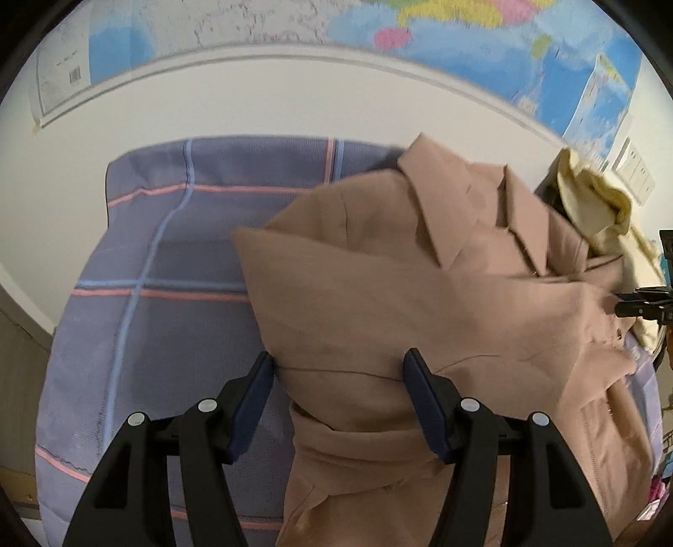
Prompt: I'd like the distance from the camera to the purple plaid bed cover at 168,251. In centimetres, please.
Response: about 18 cm

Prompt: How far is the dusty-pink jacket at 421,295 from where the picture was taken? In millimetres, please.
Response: about 152 mm

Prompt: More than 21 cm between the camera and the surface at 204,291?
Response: no

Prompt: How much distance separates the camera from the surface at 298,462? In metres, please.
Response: about 0.10 m

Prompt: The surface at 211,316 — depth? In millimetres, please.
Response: about 155 mm

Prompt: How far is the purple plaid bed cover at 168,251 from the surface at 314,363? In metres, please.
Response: about 0.16 m

